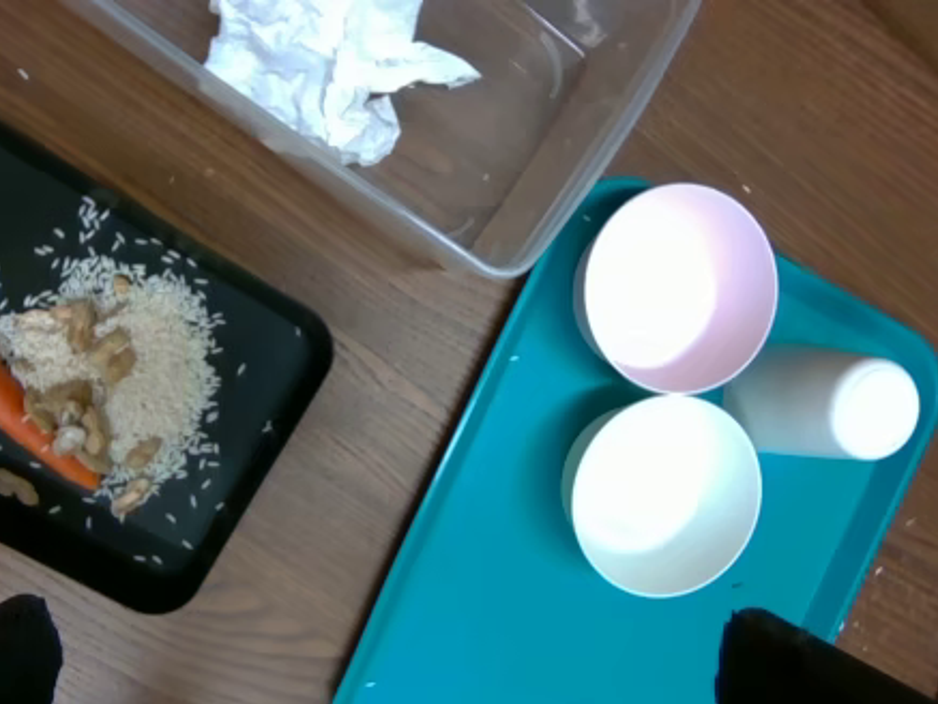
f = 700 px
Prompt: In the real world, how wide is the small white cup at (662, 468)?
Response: 4.6 in

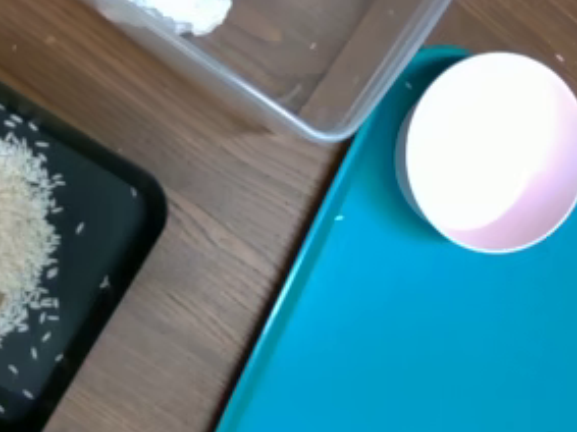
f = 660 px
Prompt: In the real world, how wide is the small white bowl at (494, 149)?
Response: 4.5 in

